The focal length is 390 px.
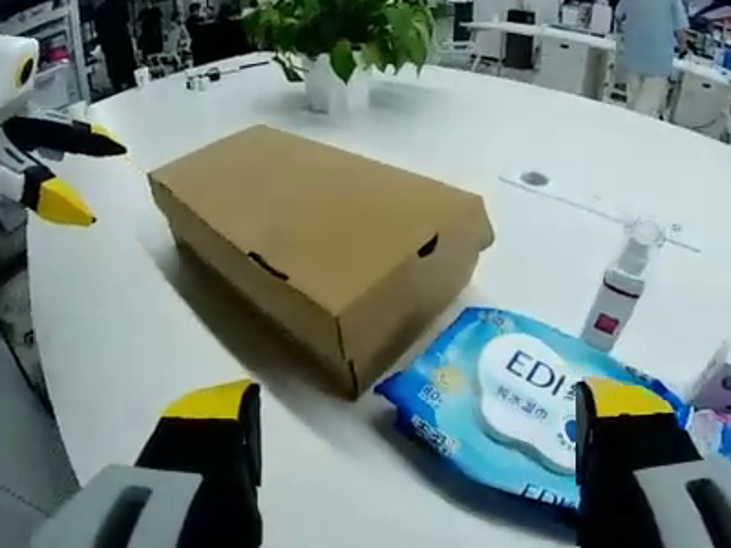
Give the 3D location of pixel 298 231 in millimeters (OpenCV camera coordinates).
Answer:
(-44, -28, 252)

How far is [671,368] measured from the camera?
234 mm

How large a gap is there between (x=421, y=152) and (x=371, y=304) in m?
0.406

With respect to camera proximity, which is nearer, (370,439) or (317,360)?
(370,439)

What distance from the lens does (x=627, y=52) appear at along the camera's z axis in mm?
1802

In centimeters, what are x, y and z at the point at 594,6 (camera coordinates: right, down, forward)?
(298.0, -349.7, 350.5)

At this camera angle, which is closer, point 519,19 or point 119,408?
point 119,408

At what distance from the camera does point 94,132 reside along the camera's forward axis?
277 mm

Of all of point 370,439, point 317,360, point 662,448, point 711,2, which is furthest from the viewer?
point 711,2

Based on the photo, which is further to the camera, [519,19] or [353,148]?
[519,19]

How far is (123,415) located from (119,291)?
6.21 inches

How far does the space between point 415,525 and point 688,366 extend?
246 millimetres

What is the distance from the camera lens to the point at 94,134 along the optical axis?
0.276m

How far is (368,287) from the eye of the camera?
20.8cm

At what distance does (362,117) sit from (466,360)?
23.24 inches

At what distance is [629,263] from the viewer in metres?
0.191

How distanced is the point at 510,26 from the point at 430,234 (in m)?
3.595

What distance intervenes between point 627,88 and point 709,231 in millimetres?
2499

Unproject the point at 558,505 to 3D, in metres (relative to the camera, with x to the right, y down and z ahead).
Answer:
(0.091, 0.124, 0.154)

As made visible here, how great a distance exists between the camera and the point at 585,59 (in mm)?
2257

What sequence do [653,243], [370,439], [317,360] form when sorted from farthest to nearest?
[317,360]
[370,439]
[653,243]

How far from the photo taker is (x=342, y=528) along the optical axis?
0.189 m

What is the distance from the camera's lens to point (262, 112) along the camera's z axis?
0.771m
